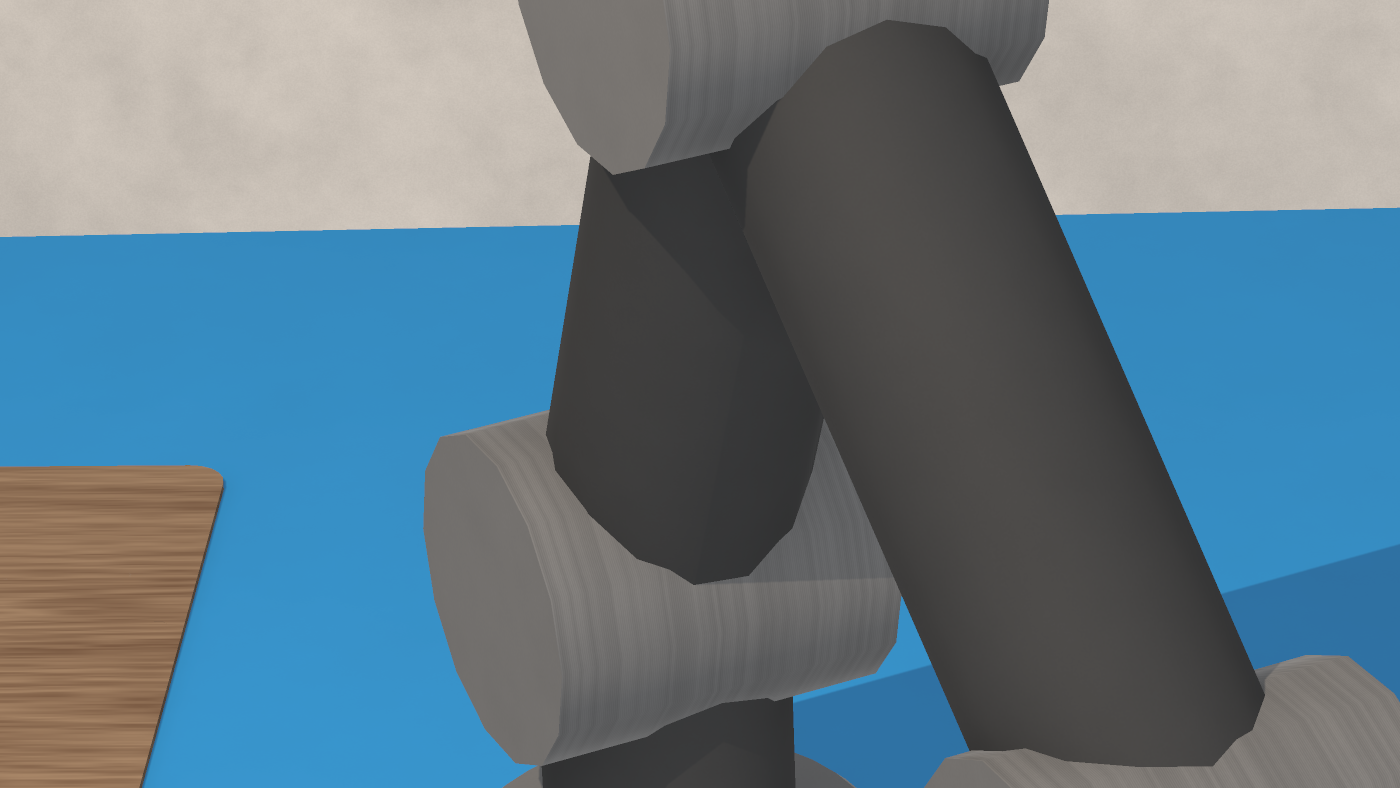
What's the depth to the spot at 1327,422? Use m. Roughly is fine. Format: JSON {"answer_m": 2.0}
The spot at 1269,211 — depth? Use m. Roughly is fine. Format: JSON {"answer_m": 2.2}
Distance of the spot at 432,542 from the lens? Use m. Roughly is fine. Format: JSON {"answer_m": 1.7}
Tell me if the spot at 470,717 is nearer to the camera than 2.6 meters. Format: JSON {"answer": true}
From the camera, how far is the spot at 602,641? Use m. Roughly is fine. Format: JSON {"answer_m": 1.6}
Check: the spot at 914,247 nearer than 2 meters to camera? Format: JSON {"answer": true}
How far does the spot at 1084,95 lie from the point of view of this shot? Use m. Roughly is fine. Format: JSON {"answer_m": 2.3}
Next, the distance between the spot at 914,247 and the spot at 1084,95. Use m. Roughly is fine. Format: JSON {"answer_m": 0.9}
